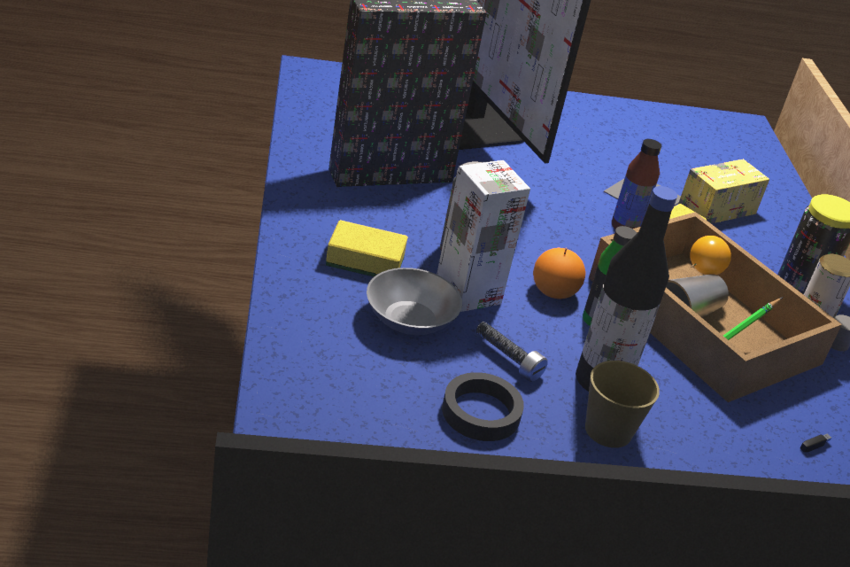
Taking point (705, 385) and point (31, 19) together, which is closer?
point (705, 385)

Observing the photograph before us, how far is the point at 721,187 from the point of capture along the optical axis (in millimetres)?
1891

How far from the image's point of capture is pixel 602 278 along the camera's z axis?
1.603 meters

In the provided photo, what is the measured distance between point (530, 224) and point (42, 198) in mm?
1848

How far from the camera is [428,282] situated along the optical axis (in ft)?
5.334

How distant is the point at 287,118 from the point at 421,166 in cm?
28.0

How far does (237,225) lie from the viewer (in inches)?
128.01

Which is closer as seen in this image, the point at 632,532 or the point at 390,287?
the point at 632,532

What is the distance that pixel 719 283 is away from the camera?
1676 millimetres

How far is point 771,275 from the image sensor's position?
5.565 feet

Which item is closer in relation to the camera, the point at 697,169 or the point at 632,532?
the point at 632,532

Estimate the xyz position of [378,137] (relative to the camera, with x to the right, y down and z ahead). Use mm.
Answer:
(-73, -229, 1806)

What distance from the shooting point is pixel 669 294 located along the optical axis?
1.614 meters

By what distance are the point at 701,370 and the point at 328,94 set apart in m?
0.877

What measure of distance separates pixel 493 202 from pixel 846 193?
809 mm

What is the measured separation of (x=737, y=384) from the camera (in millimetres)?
1545

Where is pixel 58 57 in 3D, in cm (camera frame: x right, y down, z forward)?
(-123.1, -76.1, 386.6)

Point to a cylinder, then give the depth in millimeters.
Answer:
[842, 334], 1683 millimeters
